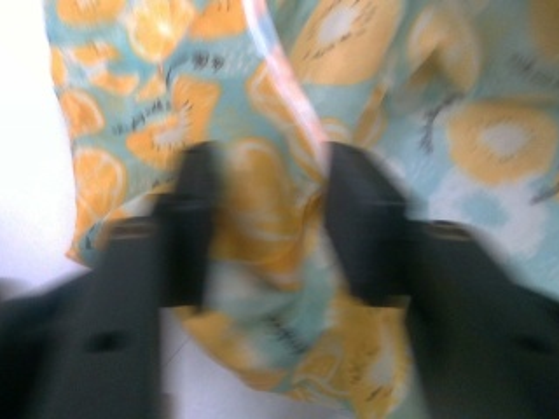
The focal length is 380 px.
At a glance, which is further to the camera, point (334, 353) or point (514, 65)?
point (514, 65)

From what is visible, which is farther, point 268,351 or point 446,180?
point 446,180

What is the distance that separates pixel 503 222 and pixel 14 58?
339 mm

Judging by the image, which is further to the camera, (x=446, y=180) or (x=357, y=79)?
(x=446, y=180)

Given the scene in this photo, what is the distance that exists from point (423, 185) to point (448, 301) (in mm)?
127

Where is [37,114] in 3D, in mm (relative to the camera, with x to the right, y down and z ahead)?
(-167, -66, 245)

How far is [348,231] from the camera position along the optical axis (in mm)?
91

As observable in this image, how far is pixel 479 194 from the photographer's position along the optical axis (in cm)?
18.5

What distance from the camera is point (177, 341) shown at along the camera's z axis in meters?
0.179

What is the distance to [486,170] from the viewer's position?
0.616 feet

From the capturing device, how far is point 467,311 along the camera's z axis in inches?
2.52

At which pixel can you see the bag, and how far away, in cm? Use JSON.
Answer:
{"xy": [486, 131], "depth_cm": 19.2}

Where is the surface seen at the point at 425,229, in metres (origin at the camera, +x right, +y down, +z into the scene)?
(0.031, 0.004, 0.086)

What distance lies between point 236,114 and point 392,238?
0.068m

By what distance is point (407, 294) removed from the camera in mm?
85

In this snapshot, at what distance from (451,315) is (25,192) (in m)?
0.244

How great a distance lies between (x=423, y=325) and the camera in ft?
0.255

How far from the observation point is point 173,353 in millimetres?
177
